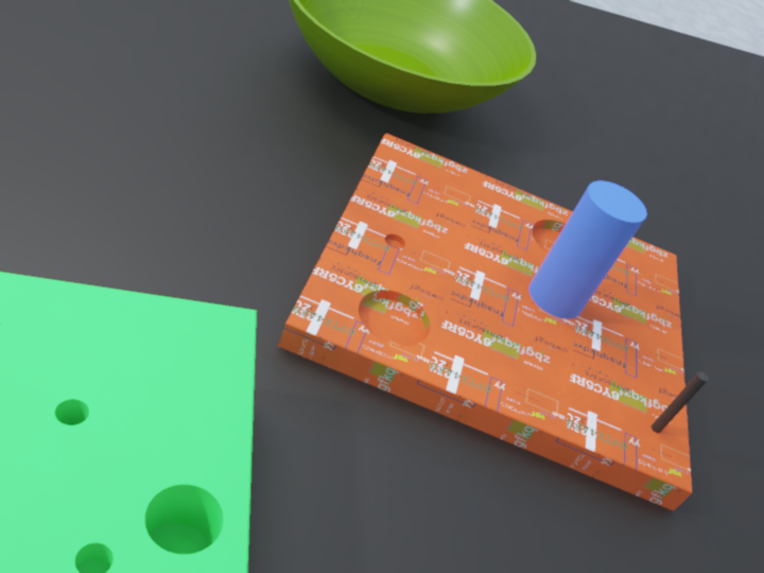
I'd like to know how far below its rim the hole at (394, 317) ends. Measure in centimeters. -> 0.6 centimeters
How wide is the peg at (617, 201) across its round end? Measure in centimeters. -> 2.9 centimeters
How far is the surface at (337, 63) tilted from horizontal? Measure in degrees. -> 55 degrees
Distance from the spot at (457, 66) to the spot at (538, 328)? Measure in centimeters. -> 25.9 centimeters
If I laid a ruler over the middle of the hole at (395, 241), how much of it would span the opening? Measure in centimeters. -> 1.1 centimeters
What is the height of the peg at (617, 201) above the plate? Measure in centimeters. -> 6.3 centimeters
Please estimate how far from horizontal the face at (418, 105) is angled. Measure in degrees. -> 46 degrees
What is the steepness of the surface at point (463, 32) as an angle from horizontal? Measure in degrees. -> 51 degrees
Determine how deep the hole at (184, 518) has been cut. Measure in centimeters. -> 2.2 centimeters
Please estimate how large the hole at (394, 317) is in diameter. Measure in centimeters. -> 3.4 centimeters
